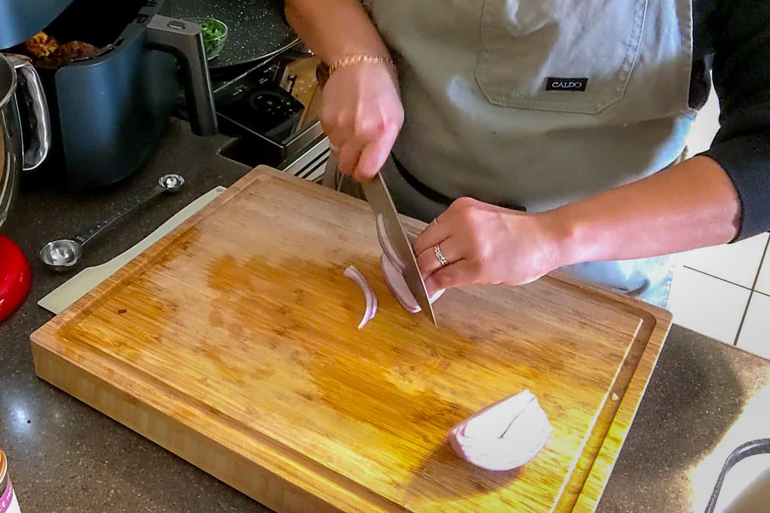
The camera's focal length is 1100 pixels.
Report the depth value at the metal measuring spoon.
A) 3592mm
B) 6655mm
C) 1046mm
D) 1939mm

C

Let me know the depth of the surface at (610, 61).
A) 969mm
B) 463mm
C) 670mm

A

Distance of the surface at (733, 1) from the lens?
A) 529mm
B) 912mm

B

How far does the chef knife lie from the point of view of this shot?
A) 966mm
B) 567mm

A

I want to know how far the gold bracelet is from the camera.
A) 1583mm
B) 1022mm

B

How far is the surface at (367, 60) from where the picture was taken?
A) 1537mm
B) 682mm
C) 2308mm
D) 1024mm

D

